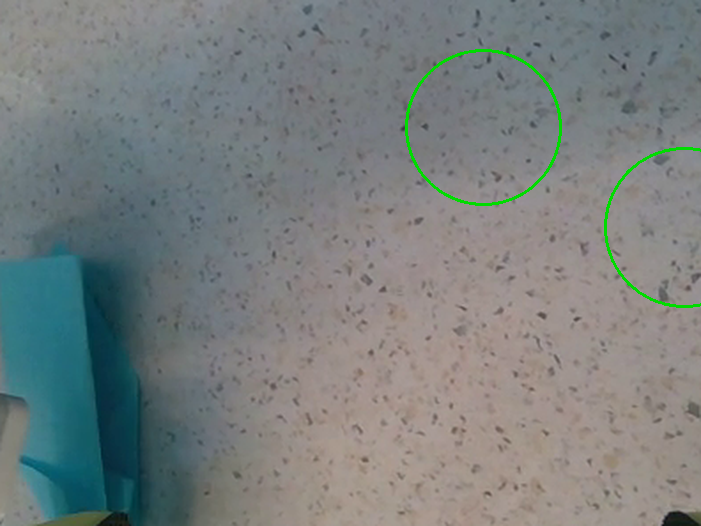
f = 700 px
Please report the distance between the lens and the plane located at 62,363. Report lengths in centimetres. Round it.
Approx. 32 centimetres.
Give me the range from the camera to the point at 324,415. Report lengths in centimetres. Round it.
Approx. 25 centimetres.
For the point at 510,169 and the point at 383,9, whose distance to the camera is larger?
The point at 383,9.
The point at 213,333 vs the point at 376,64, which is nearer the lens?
The point at 376,64.
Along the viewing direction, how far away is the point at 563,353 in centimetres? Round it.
Approx. 20 centimetres.
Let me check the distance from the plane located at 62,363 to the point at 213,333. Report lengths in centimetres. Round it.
Approx. 8 centimetres.
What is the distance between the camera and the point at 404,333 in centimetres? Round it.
Approx. 23 centimetres.
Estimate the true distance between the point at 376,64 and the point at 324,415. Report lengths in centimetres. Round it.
Approx. 13 centimetres.
